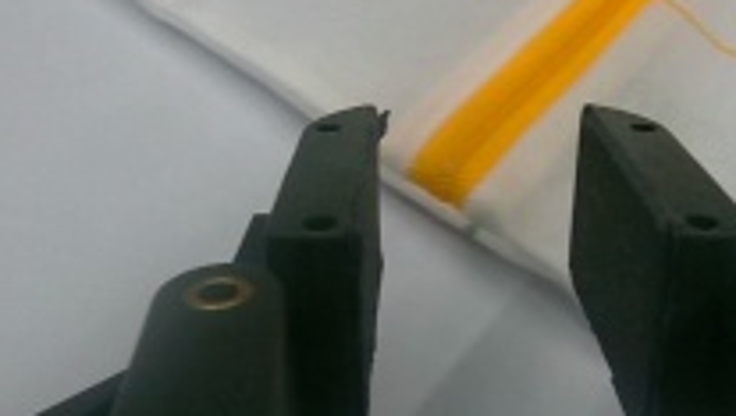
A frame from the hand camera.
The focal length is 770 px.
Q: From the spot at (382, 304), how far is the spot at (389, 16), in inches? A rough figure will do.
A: 3
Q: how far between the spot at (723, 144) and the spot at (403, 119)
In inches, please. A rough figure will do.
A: 3
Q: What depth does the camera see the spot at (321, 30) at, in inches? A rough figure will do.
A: 7
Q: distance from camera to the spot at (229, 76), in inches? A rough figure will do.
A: 7
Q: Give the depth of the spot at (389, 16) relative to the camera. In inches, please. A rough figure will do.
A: 7
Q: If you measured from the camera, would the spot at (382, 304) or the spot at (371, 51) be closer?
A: spot at (382, 304)
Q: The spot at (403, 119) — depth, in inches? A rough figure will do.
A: 6
